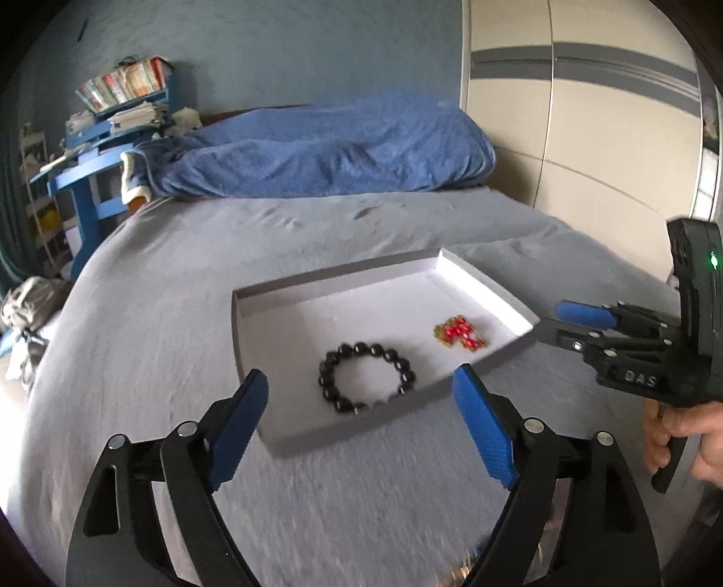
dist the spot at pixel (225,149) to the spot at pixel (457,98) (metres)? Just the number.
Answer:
1.737
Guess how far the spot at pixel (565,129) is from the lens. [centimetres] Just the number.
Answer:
94.6
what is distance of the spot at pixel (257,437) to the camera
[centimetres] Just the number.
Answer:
18.9
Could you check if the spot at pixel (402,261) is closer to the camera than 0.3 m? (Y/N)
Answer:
N.
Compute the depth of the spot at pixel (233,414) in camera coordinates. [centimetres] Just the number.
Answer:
8.0
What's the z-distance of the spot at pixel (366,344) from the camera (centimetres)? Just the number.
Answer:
28.0
